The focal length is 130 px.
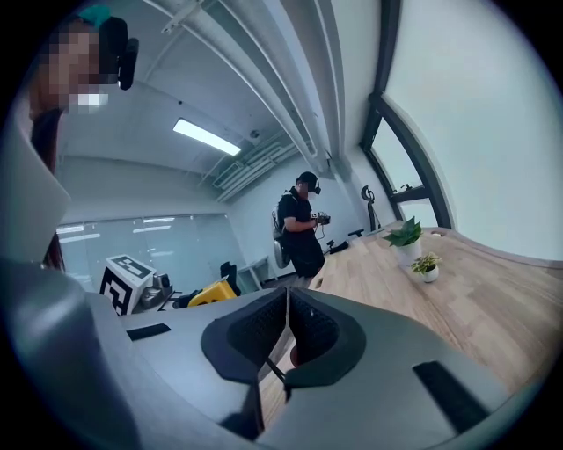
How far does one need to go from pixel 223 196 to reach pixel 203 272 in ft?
6.845

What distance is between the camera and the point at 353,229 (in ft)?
8.846

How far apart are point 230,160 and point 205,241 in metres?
2.081

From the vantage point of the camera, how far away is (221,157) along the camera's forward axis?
9.206ft

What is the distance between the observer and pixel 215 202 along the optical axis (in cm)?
350.6

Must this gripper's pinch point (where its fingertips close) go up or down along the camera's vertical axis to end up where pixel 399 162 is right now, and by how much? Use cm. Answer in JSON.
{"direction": "up", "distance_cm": 68.3}

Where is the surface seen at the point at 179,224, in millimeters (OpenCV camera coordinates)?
(-2349, 19, 2458)

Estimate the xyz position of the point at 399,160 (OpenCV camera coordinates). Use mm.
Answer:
(1137, -642, 1035)

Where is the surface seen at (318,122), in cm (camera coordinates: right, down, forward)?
(34.2, -109.9, 122.4)

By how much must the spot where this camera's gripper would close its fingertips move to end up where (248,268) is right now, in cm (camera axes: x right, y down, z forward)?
(-93.5, 103.9, 297.5)

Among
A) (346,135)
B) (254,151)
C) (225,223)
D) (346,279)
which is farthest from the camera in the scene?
(225,223)

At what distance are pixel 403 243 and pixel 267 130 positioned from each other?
10.488ft

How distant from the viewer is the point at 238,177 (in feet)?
10.482

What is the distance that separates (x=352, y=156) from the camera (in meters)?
1.690

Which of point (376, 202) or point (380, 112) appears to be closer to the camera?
point (380, 112)

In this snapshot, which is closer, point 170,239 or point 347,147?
point 347,147

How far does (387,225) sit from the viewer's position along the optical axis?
3.612 ft

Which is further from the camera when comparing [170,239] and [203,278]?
[203,278]

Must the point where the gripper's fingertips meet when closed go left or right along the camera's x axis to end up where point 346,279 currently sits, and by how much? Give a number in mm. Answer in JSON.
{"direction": "right", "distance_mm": 295}

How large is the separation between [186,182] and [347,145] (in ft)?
11.665

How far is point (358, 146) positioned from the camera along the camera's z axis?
1.636m

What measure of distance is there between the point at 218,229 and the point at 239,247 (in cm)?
81.5

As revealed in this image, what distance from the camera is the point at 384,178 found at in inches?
58.73

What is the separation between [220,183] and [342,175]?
9.839 ft

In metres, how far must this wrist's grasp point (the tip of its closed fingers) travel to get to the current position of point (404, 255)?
0.543

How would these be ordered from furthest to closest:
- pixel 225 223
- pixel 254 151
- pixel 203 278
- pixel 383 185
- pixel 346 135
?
pixel 225 223 → pixel 254 151 → pixel 203 278 → pixel 383 185 → pixel 346 135

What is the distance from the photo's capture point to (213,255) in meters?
2.916
